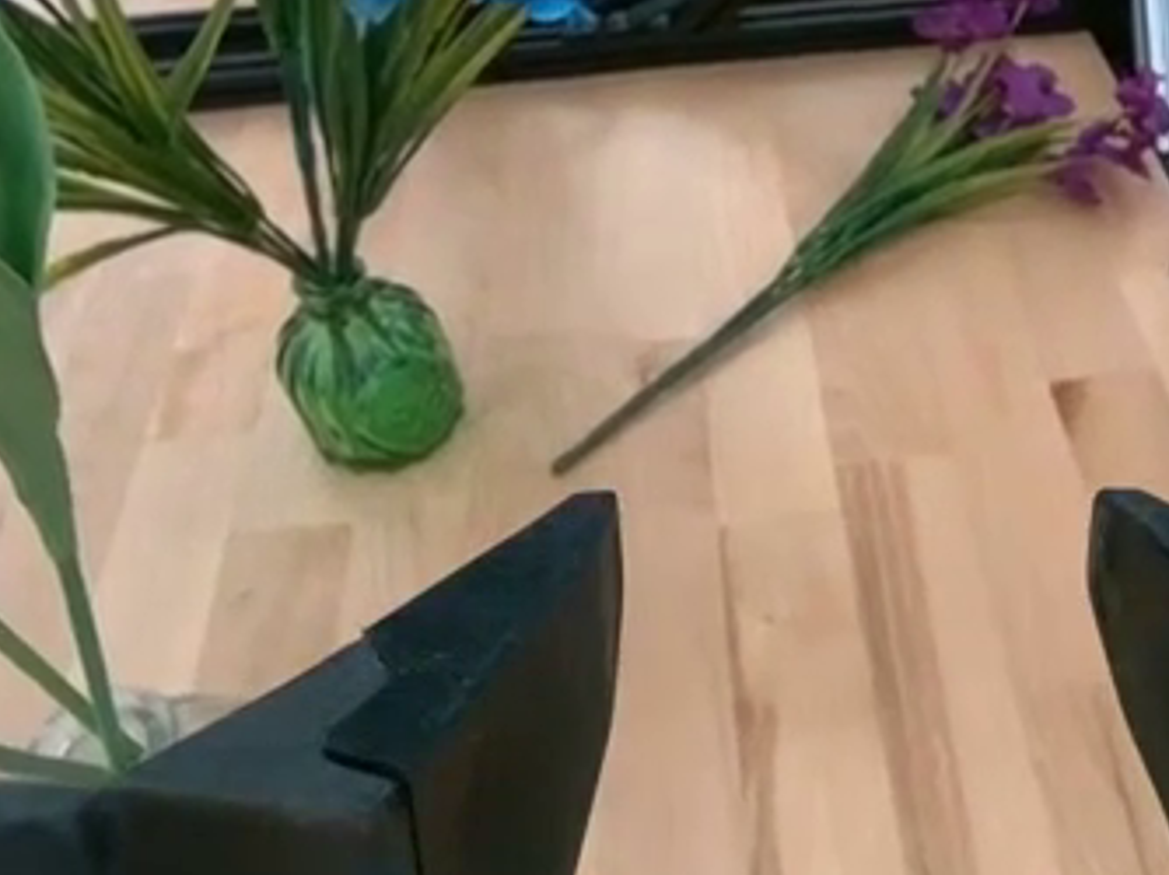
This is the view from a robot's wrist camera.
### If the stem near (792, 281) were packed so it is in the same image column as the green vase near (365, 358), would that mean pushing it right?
no

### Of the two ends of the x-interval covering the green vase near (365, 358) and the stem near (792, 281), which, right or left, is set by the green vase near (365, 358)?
left

